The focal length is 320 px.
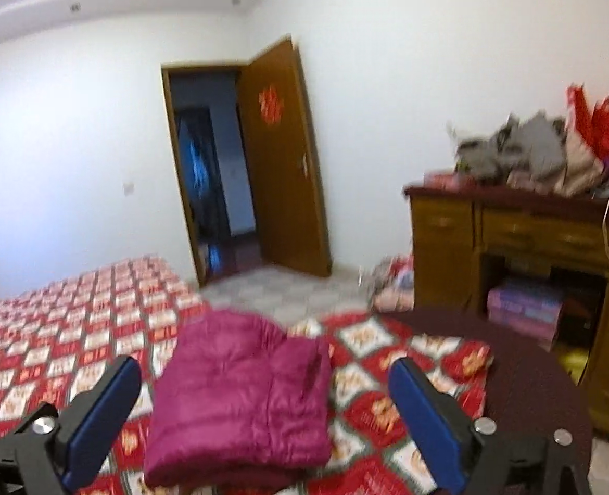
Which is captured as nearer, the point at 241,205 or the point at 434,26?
the point at 434,26

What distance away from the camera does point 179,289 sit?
1.018 metres

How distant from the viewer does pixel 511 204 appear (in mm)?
868

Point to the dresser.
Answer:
(547, 248)

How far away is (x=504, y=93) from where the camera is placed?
115.8cm

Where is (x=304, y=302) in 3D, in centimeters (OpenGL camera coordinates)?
(0.1, -39.0, -224.9)

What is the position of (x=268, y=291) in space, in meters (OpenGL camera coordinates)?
(-0.289, -0.351, -2.546)

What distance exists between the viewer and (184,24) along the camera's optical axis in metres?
2.354

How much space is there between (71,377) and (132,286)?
0.624 metres

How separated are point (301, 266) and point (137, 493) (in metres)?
2.591

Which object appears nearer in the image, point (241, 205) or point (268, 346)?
point (268, 346)

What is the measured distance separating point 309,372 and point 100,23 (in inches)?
125.42

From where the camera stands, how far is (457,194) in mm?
1025

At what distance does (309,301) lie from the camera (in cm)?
226.1

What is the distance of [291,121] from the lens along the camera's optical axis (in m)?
2.421

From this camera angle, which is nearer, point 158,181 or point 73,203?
point 73,203

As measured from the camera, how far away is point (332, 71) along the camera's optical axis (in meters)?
2.045

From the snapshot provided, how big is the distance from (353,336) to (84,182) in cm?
244.2
